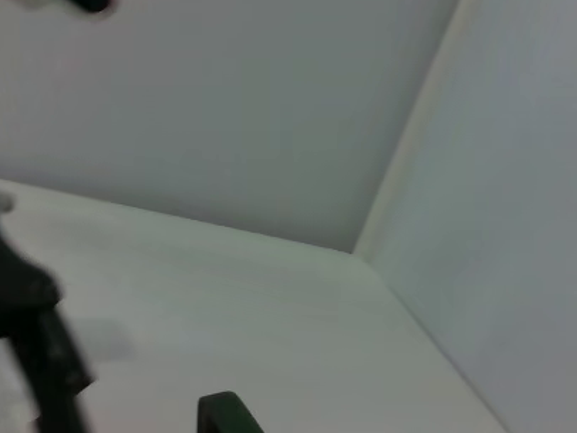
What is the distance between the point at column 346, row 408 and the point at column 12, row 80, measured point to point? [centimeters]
I get 37.5 cm.
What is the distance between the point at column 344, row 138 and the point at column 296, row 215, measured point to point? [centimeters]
I get 8.7 cm.
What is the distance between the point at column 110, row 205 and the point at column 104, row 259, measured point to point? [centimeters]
I get 11.2 cm.
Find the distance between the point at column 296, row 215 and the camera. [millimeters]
The depth is 826 mm.
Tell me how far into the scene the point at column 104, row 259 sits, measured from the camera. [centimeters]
Around 65.2 cm.
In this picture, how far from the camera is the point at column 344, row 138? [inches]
Close to 31.7 in.
